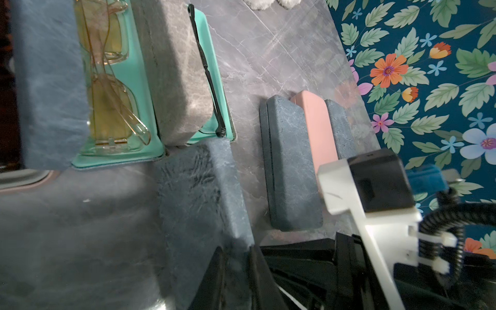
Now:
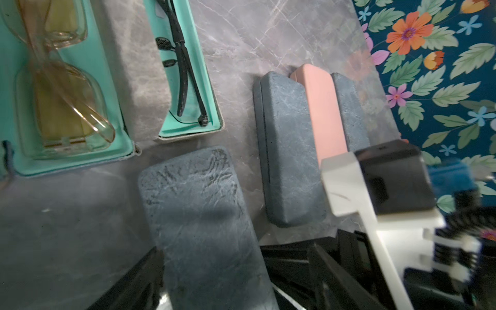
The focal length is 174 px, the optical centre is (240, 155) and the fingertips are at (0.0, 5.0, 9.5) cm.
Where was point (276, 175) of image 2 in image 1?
[280, 183]
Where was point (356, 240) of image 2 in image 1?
[353, 242]
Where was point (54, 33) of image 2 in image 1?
[105, 53]
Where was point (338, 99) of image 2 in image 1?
[331, 122]
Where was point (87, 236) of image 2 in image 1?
[118, 227]
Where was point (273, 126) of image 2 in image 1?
[278, 141]
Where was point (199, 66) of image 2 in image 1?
[217, 86]
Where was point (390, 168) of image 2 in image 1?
[375, 171]
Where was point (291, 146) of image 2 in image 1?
[293, 159]
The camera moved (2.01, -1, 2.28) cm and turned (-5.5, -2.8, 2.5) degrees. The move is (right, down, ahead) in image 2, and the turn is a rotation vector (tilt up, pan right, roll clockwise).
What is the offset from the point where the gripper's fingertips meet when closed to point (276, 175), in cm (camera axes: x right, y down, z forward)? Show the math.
Match in image 1: (280, 183)
Lens distortion: small
With the camera's turn undone = (280, 183) rotated by (5.5, 2.8, -2.5) degrees = (289, 164)
Disparity in x = 289 - 276 = 13 px
Pixels from centre = 289 - 240 = 49 px
Depth = (focal length * move right - pixels from centre * move ahead) / disparity = (174 * 2.01 - 49 * 2.28) / 13 = (349.74 - 111.72) / 13 = 238.02 / 13 = 18.3 cm
Right of the camera = (x - centre x) * depth / focal length = (276 - 240) * 18.3 / 174 = 3.8 cm
Down from the camera = (y - centre y) * depth / focal length = (175 - 155) * 18.3 / 174 = 2.1 cm
From the fingertips = (right, down, depth) - fingertips = (3.8, 2.1, 18.3) - (0.0, 5.0, 9.5) = (3.8, -2.9, 8.8) cm
Between the fingers? no
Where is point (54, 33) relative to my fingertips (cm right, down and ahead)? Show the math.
Match in image 1: (105, 53)
Lens distortion: small
With the camera's turn undone = (105, 53) rotated by (5.5, 2.8, -2.5) degrees = (106, 40)
Disparity in x = 106 - 54 = 52 px
Pixels from centre = 106 - 240 = -134 px
Depth = (focal length * move right - pixels from centre * move ahead) / disparity = (174 * 2.01 - (-134) * 2.28) / 52 = (349.74 - (-305.52)) / 52 = 655.26 / 52 = 12.6 cm
Right of the camera ≈ -13.6 cm
Down from the camera ≈ -8.4 cm
From the fingertips = (right, down, depth) - fingertips = (-13.6, -8.4, 12.6) - (0.0, 5.0, 9.5) = (-13.6, -13.4, 3.1) cm
Between the fingers? no
